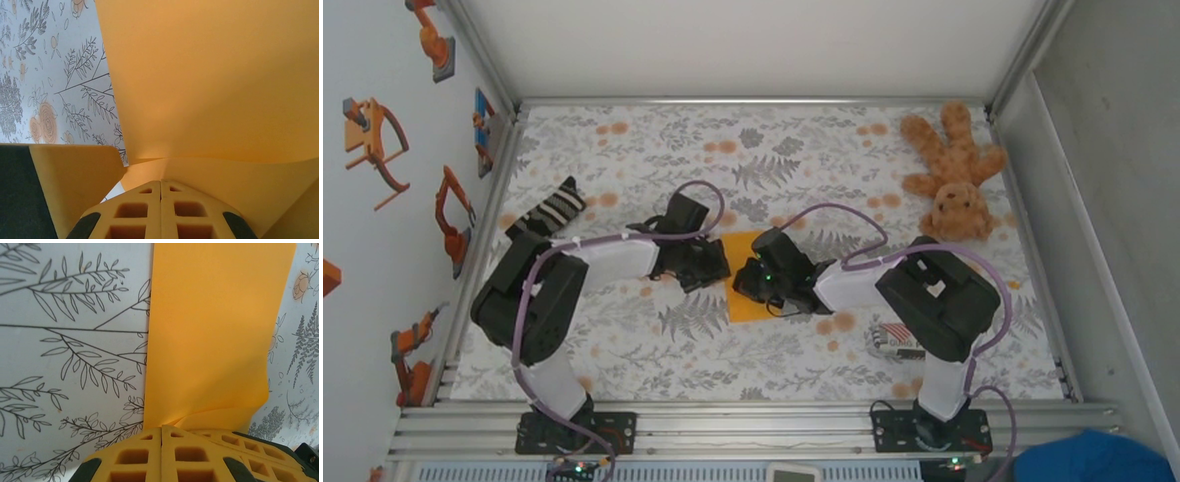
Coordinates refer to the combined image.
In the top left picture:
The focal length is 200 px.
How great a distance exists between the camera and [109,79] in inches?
4.40

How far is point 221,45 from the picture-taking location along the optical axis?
2.60 inches

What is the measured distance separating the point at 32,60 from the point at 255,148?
21.0cm

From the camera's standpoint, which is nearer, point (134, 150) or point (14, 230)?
point (14, 230)

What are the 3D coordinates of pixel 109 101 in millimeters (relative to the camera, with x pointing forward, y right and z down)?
(115, -29, -10)

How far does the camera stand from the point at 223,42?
0.066 metres

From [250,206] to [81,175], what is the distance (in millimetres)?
63

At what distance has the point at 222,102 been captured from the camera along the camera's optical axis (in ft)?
0.227

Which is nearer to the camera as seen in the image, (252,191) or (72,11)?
(252,191)

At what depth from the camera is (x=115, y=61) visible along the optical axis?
0.105 meters

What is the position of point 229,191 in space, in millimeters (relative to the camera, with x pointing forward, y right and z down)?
(71, 25, 26)

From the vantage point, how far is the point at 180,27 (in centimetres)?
7.6

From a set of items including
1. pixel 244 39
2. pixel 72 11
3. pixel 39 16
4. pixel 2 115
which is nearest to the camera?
pixel 244 39

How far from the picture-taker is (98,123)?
0.414 ft

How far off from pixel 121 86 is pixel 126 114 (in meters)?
0.015

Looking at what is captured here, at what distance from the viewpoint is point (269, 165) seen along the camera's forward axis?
2.37 inches
